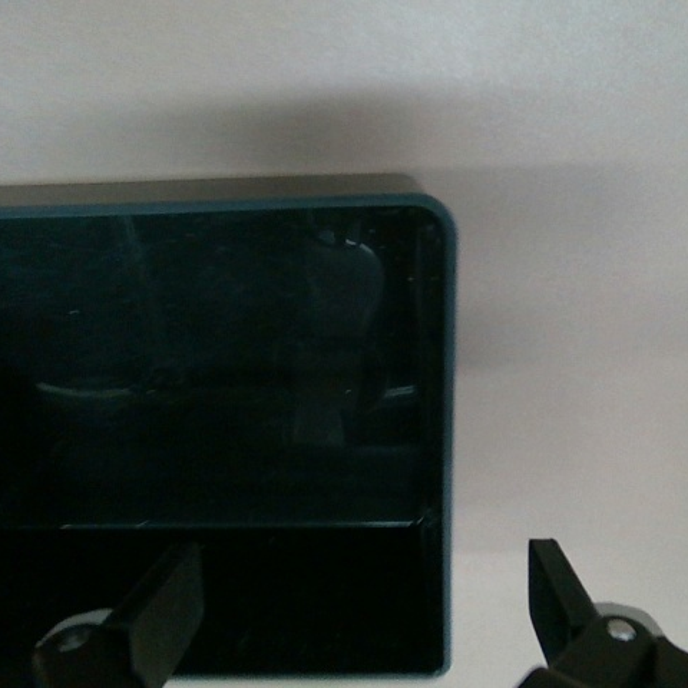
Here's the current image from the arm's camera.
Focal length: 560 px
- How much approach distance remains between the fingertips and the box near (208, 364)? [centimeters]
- Depth-wise, along the approach, the box near (208, 364) lies in front of the fingers by 16.1 centimeters.
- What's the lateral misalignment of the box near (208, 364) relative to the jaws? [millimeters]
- Relative to the jaws, the side-to-side position of the box near (208, 364) is 99 millimeters to the left.
